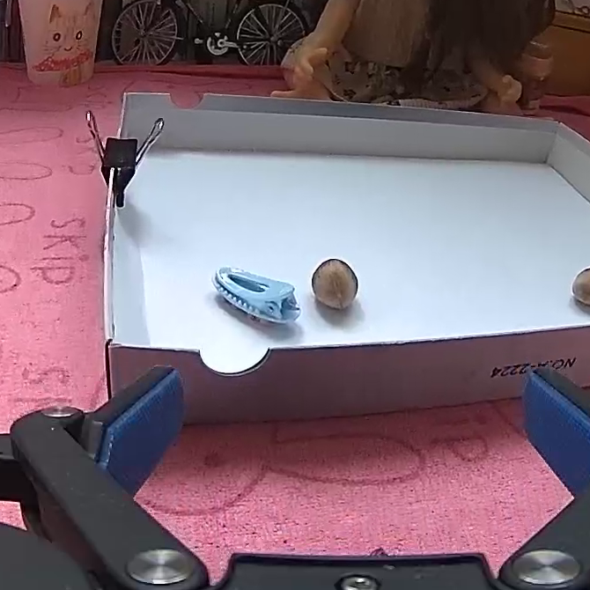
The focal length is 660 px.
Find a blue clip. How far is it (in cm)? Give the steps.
Position in the image: (254, 293)
Endpoints: (214, 285), (300, 310)
Size in the image = √((300 - 214)² + (310 - 285)²) = 90 px
Real size ≈ 3.6 cm
Depth = focal length × real size / size in the image = 660 × 3.6 / 90 = 26.4 cm
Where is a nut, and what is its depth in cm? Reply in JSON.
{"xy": [334, 282], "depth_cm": 26.3}
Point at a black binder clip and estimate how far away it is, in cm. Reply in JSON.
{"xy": [122, 157], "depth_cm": 28.3}
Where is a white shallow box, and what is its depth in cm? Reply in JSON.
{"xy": [424, 368], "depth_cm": 21.3}
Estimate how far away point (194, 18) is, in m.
0.531
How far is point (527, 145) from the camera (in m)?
0.457
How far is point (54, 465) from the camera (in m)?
0.078
